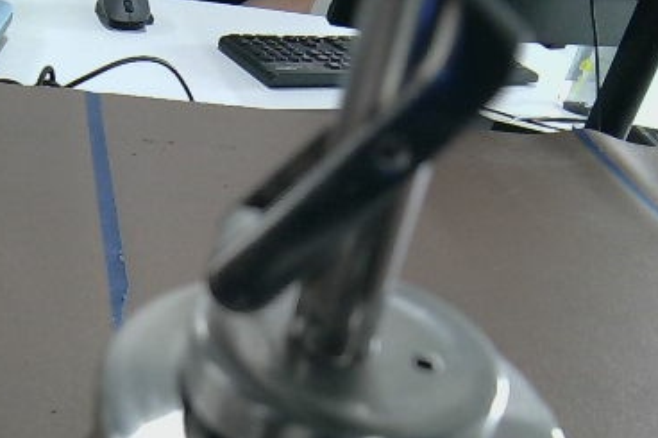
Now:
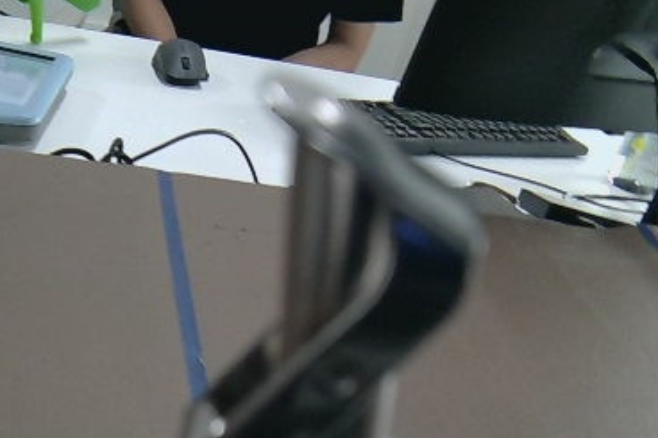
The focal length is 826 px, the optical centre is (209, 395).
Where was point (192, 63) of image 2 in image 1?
[135, 6]
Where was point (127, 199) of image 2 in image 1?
[53, 117]
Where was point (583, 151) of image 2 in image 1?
[533, 77]
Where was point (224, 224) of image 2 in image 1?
[151, 137]
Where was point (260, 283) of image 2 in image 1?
[185, 188]
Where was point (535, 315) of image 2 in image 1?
[465, 211]
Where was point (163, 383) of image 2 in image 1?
[81, 278]
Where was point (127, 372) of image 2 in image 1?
[45, 269]
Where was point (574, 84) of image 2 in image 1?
out of view
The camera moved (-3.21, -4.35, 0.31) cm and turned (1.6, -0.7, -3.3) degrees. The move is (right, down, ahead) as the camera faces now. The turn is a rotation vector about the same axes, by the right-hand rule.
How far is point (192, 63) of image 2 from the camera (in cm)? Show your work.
In image 1: (135, 6)
Lens distortion: small
Without the rotation = (135, 6) rotated by (-1.6, 0.7, 3.3) degrees = (168, 31)
Shift in y = 31 - 63 = -32 px
Pixels from centre = 31 - 395 = -364 px
Depth = (focal length * move down - pixels from centre * move ahead) / shift = (826 * (-4.35) - (-364) * 0.31) / (-32) = (-3593.1 - (-112.84)) / (-32) = -3480.26 / (-32) = 108.8 cm
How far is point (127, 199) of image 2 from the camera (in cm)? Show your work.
In image 1: (53, 117)
Lens distortion: small
Without the rotation = (53, 117) rotated by (-1.6, 0.7, 3.3) degrees = (80, 135)
Shift in y = 135 - 199 = -64 px
Pixels from centre = 135 - 395 = -260 px
Depth = (focal length * move down - pixels from centre * move ahead) / shift = (826 * (-4.35) - (-260) * 0.31) / (-64) = (-3593.1 - (-80.6)) / (-64) = -3512.5 / (-64) = 54.9 cm
